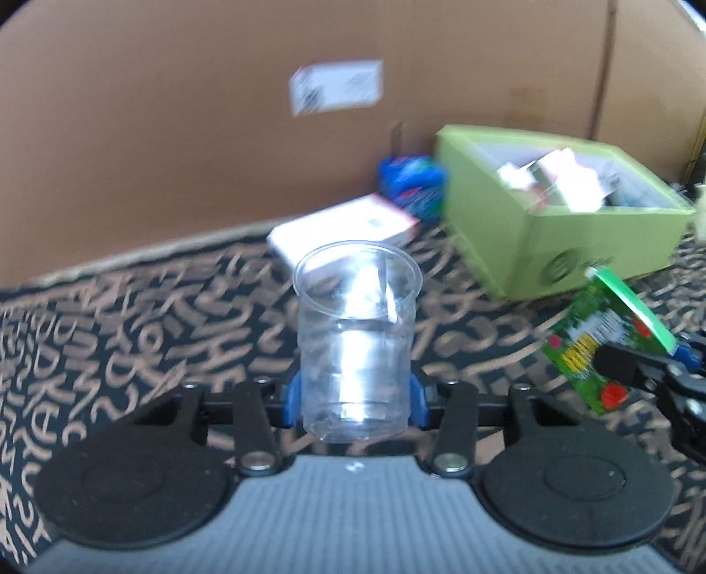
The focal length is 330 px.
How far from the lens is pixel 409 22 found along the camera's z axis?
0.232m

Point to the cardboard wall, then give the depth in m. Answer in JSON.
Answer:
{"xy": [177, 133], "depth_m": 0.247}

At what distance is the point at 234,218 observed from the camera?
1.067 ft

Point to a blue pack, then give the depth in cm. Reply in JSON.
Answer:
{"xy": [413, 181], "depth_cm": 30.0}

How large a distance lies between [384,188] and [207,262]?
0.190 metres

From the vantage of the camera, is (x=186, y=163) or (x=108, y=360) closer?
(x=108, y=360)

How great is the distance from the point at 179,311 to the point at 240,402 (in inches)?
7.52

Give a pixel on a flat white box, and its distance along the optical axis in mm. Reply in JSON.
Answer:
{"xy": [344, 225], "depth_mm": 288}

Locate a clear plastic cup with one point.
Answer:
[358,336]

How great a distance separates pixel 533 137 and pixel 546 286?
0.193m

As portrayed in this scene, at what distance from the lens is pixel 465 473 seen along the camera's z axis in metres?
0.057

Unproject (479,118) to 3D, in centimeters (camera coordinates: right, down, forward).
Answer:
(14.5, -19.4, 32.4)

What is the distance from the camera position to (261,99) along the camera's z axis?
9.97 inches

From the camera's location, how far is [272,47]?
0.222 meters

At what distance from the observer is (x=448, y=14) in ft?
0.757

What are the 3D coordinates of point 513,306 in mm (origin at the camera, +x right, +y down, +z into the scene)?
(127, 15, 239)

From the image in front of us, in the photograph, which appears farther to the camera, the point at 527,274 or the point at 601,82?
the point at 601,82

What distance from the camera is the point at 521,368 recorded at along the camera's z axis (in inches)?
7.77

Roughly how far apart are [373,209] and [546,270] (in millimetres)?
168

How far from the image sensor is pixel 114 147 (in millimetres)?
230
